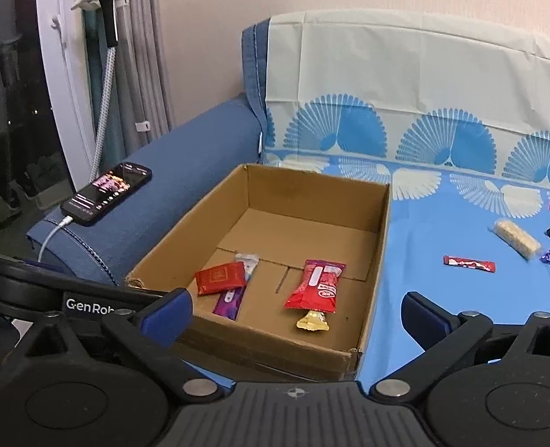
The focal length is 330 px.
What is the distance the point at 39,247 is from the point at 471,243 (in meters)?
0.752

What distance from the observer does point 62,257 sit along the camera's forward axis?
37.1 centimetres

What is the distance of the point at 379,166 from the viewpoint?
811mm

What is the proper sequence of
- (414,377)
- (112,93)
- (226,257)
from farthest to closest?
1. (112,93)
2. (226,257)
3. (414,377)

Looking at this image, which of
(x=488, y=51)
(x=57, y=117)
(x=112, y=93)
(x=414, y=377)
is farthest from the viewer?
(x=57, y=117)

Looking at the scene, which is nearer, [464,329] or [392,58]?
[464,329]

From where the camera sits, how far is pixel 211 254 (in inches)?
21.67

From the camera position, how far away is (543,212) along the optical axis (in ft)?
1.997

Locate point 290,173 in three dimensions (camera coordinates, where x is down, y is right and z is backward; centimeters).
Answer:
(-9.1, 2.7, -58.6)

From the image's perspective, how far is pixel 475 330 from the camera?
75 mm

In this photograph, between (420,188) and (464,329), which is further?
(420,188)

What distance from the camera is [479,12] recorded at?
64.4cm

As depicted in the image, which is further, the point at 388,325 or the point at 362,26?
the point at 362,26

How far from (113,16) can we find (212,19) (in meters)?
0.373

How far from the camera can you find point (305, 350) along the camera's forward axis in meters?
0.289

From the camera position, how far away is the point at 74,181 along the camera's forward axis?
1.110 meters

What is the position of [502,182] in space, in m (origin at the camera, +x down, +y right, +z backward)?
(-0.104, 0.592, -0.704)

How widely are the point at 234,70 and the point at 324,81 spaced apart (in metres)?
0.401

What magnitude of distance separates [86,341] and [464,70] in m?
0.864

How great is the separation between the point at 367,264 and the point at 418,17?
62.5cm

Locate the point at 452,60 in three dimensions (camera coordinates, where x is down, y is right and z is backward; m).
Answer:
(-0.398, 0.428, -0.642)

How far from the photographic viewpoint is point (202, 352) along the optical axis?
0.372 metres

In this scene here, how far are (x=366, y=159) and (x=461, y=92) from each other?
310 mm
